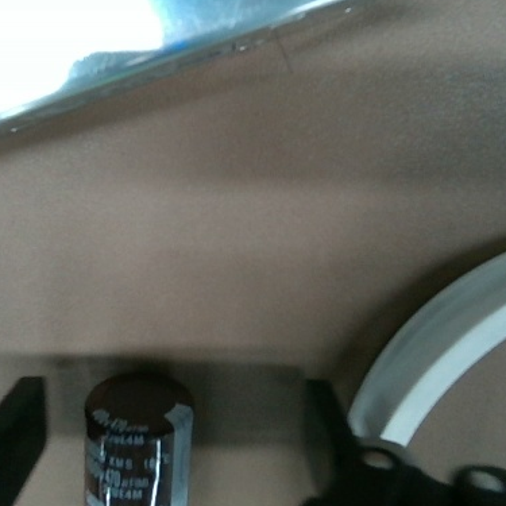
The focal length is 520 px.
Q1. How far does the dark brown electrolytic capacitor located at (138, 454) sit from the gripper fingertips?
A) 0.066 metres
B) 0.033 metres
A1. B) 0.033 metres

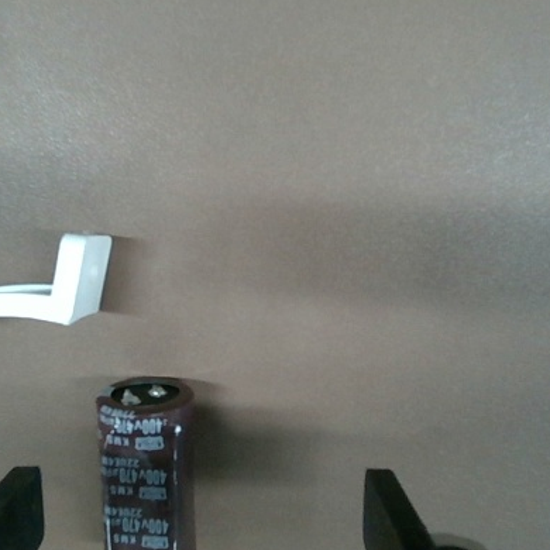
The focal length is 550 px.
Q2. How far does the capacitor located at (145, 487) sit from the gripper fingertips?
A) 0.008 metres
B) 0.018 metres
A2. B) 0.018 metres

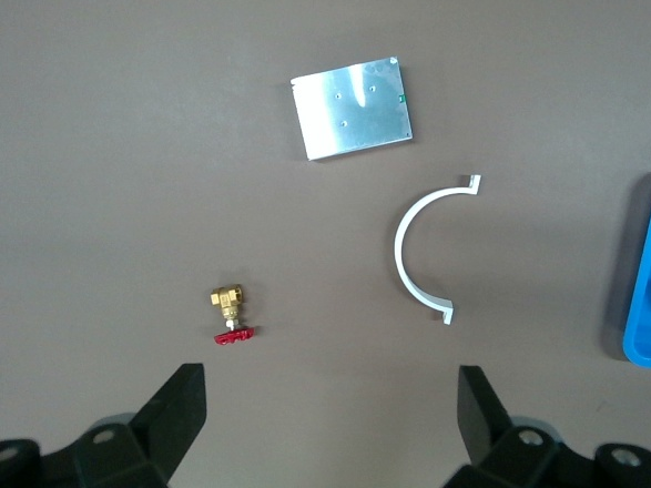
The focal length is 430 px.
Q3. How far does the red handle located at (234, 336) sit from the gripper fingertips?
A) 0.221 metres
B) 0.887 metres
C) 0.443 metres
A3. C) 0.443 metres

